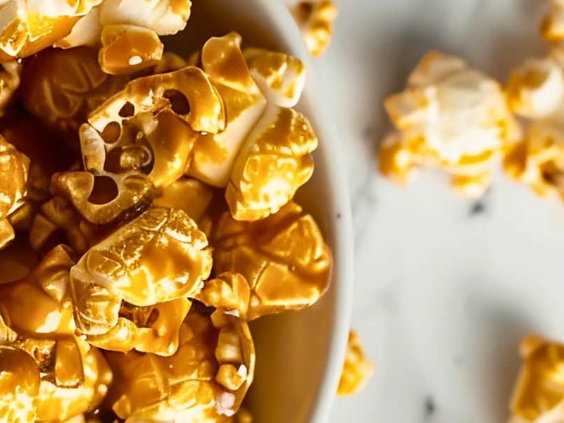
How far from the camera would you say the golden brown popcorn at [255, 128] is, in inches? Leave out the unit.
9.8
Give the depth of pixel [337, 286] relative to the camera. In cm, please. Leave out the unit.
25.7
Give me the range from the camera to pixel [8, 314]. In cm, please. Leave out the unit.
24.2
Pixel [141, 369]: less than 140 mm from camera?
No
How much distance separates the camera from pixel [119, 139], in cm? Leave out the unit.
24.4
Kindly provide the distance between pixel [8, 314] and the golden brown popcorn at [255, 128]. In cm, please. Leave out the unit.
4.7
